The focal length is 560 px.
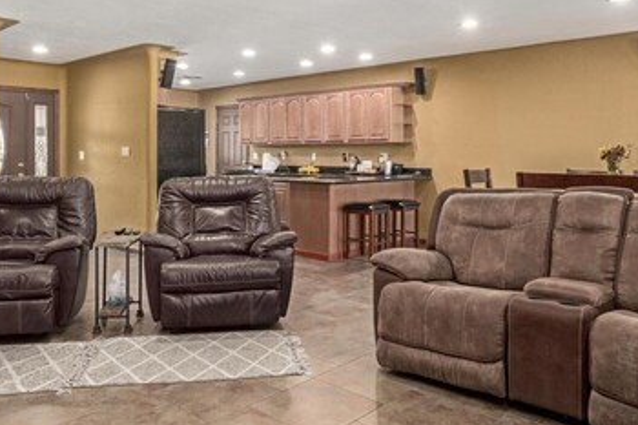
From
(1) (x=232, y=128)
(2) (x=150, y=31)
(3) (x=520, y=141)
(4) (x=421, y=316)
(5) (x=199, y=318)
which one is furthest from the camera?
(1) (x=232, y=128)

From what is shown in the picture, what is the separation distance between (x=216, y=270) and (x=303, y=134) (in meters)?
5.76

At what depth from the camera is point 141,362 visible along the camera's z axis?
3.54 m

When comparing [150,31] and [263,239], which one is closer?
[263,239]

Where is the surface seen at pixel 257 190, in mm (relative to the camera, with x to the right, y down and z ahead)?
(-515, -195, 4712)

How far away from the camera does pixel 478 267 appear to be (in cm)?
345

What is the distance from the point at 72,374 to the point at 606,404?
278cm

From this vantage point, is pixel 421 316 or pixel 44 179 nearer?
pixel 421 316

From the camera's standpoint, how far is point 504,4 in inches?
197

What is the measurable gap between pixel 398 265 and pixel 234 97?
8206mm

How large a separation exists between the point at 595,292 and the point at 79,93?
23.9 ft

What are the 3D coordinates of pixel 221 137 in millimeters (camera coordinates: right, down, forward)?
(-2011, -1554, 11425)

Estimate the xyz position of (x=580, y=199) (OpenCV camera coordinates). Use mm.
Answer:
(1470, -83, 3234)

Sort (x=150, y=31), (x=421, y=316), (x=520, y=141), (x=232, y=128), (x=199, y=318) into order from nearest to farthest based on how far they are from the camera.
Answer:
(x=421, y=316), (x=199, y=318), (x=150, y=31), (x=520, y=141), (x=232, y=128)

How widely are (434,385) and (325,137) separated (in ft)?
20.5

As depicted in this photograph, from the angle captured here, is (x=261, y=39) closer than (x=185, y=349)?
No

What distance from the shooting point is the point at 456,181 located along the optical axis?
7835mm

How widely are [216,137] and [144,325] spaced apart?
25.2 feet

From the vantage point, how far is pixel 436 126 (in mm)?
7982

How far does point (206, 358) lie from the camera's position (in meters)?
3.62

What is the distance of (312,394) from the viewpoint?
124 inches

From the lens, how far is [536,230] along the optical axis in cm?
332

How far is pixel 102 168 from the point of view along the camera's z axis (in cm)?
765
